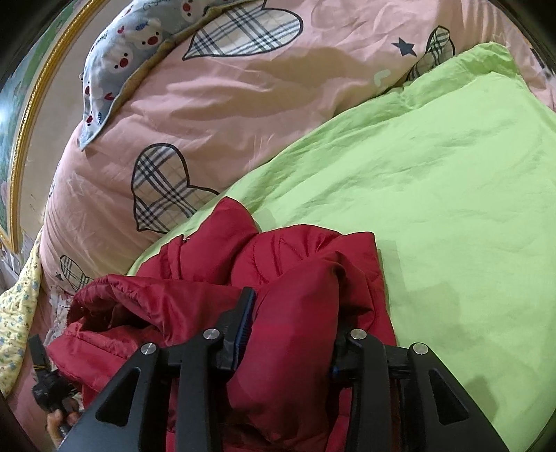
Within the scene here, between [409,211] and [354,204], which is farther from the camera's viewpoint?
[354,204]

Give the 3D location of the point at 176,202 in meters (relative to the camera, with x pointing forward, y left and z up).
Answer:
(0.377, 0.203, 0.068)

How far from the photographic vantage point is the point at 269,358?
0.07 m

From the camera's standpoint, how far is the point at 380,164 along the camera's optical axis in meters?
0.23

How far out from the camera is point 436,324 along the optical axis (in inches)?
4.92

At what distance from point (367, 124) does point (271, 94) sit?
0.506 feet

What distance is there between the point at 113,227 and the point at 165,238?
134mm

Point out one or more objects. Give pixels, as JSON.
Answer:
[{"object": "blue bear-print pillow", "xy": [122, 59]}]

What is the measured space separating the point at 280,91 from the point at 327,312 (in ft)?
1.05

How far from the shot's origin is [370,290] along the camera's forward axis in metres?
0.13

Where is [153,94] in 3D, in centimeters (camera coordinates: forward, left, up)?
(26.0, 22.3, 25.1)

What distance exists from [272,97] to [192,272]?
28.0 cm

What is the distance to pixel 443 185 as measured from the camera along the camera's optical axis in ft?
0.56

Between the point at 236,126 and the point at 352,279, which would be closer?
the point at 352,279

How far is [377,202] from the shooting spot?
216 millimetres

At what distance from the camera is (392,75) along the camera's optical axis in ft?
0.77

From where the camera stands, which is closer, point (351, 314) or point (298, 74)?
point (351, 314)

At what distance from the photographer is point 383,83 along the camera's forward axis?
0.802 feet
